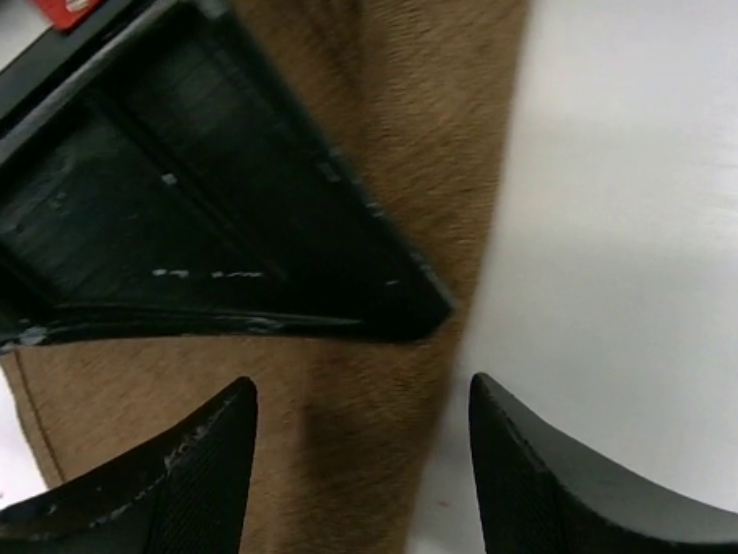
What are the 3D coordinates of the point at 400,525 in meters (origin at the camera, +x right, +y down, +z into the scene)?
(0.008, 0.062, 0.159)

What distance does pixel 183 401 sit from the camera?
197 millimetres

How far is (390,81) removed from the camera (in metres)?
0.149

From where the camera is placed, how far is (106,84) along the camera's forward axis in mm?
89

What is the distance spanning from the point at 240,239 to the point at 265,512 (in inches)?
3.80

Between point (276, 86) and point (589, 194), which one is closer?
point (276, 86)

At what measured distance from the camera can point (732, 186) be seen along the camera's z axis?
124mm

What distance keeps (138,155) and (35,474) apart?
0.195 meters

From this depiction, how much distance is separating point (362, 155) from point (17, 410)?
0.175m

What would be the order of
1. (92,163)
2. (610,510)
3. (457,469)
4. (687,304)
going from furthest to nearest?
(457,469), (687,304), (92,163), (610,510)

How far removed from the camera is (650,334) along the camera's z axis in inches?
5.17

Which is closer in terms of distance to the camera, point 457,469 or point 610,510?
point 610,510

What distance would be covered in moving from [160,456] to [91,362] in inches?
5.35

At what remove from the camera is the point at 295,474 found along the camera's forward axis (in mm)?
168

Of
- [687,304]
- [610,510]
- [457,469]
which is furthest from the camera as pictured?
[457,469]

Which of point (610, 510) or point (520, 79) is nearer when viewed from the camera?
point (610, 510)

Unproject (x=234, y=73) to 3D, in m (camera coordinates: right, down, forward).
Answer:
(-0.019, -0.029, 0.094)

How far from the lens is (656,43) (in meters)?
0.130

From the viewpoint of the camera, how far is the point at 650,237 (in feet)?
0.431

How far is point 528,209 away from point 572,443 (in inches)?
2.30

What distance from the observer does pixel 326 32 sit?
165 mm

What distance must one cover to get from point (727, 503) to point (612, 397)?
29mm

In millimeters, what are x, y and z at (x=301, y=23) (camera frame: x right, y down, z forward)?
(-17, -65, 169)
